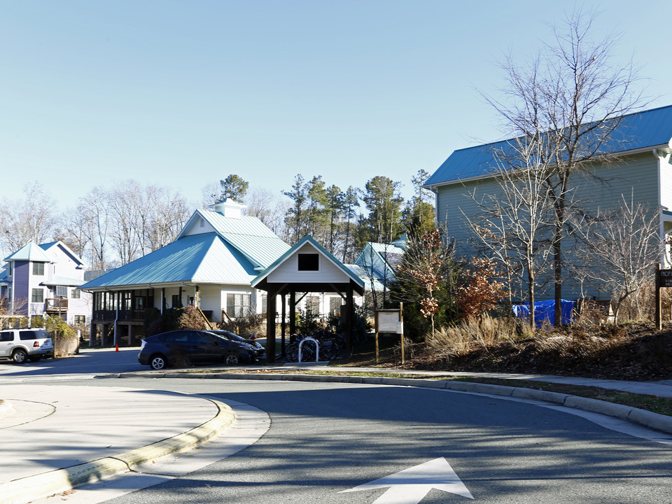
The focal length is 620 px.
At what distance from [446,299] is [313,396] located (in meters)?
10.9

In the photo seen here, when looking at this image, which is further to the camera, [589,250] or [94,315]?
[94,315]

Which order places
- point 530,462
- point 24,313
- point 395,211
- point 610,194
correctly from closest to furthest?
1. point 530,462
2. point 610,194
3. point 24,313
4. point 395,211

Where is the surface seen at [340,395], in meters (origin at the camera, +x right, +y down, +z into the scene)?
(0.10, 3.05, 13.20)

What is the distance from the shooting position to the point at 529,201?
20.9 m

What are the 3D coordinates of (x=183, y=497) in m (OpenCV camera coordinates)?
(-1.39, 2.23, 5.67)

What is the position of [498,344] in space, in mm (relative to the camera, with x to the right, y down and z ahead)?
(4751, 2708, 18150)

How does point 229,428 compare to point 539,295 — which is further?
point 539,295

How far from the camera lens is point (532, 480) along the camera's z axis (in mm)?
5915

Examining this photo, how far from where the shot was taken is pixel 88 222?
77.4 meters

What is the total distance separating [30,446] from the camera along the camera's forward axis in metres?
7.27

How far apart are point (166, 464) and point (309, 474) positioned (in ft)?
5.69

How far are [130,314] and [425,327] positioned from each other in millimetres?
26157

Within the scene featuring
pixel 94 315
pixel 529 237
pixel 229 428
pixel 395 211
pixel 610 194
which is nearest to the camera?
pixel 229 428

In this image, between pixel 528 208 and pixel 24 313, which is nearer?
pixel 528 208

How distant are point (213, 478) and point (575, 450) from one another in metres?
4.10

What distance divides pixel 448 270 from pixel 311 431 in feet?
53.1

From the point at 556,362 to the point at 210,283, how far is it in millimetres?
25211

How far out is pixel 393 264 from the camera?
4188 centimetres

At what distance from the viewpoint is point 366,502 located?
534 cm

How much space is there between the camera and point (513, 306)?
25770 mm

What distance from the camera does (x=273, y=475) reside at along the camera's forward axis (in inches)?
251

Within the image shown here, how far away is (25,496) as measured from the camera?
18.2 feet
